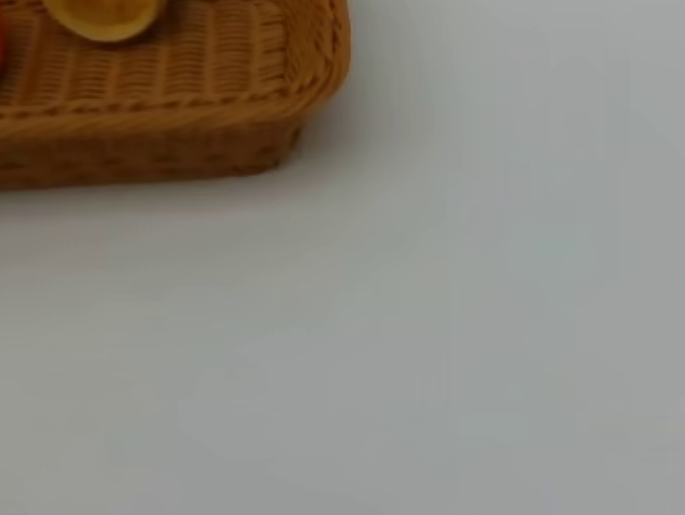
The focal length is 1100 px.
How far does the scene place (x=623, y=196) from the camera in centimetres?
51.4

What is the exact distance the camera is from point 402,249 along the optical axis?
1.641ft

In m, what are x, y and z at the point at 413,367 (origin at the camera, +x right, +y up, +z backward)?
(0.029, -0.046, -0.455)

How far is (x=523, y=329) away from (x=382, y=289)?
6.4 centimetres

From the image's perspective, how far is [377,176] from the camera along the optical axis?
1.748ft

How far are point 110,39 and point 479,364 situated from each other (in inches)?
11.12

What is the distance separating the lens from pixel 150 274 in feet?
1.630

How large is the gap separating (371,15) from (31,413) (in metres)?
0.300

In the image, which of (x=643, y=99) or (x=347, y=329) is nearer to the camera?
(x=347, y=329)

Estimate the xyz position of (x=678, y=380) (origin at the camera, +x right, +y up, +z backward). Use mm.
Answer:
(135, -49, -444)

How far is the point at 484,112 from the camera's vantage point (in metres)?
0.560

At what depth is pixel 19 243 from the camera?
1.685ft

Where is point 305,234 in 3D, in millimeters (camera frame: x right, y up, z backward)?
(-17, 11, -509)

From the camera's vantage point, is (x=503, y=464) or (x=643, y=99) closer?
(x=503, y=464)

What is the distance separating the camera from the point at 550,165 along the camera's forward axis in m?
0.531

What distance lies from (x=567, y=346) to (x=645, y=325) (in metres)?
0.035

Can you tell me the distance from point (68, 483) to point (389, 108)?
251 millimetres

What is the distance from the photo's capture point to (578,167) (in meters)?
0.529

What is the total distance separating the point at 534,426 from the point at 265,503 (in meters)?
0.109

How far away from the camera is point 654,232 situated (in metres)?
0.498
